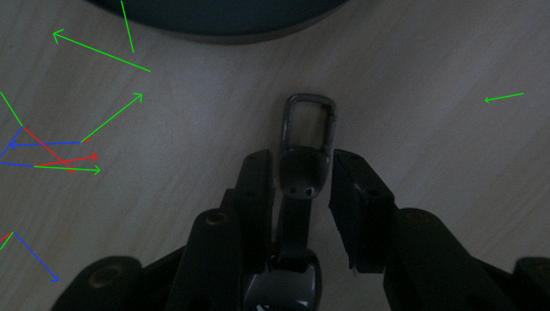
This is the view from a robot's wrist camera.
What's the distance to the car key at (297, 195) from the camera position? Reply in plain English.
About 96 millimeters.
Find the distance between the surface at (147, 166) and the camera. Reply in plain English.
I'd estimate 118 millimeters.
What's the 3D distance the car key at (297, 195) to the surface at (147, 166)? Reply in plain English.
Approximately 66 millimeters.
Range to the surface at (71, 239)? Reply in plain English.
124 millimeters, roughly.
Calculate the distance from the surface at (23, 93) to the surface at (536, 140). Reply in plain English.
216 millimeters
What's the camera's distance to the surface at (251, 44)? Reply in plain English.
About 108 millimeters.
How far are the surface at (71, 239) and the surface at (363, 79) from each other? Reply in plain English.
Close to 144 millimeters.
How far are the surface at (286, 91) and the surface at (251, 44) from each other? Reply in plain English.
Just about 22 millimeters.
